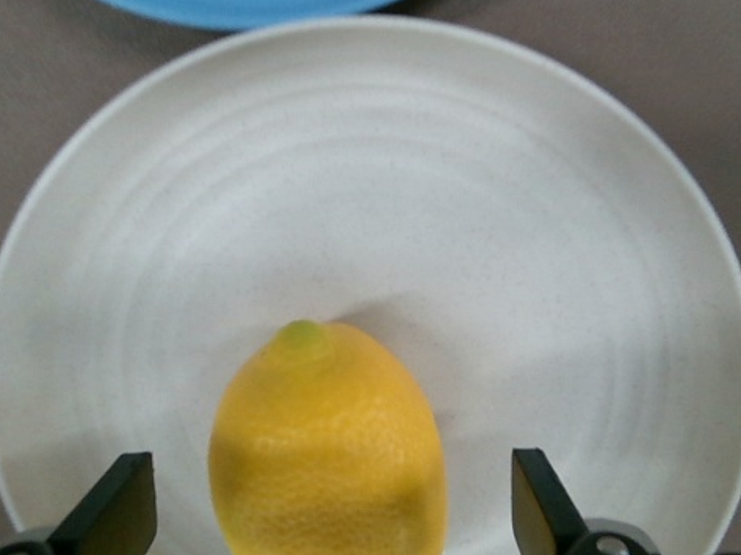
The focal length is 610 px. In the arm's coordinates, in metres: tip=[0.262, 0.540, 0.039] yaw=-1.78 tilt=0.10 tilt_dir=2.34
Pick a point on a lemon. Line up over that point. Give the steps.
Lemon: pixel (326, 450)
Where the gripper would land: (333, 461)
Offset right in the image ≈ 0.000 m
Offset up in the image ≈ 0.012 m
Image right, in the arm's axes = (cos(yaw), sin(yaw)) = (cos(-1.78), sin(-1.78)) = (-0.208, -0.978)
Image up, in the arm's axes = (-sin(yaw), cos(yaw)) = (0.978, -0.208)
Move = offset right * image right + offset up * image up = 0.000 * (-0.208, -0.978) + 0.012 * (0.978, -0.208) = (0.012, -0.002) m
New position = tip + move = (0.262, 0.540) + (0.012, -0.002) = (0.274, 0.538) m
Distance to move = sqrt(0.012^2 + (-0.002)^2) = 0.012 m
Lined up to begin with (within 0.02 m)? 0.012 < 0.02, so yes
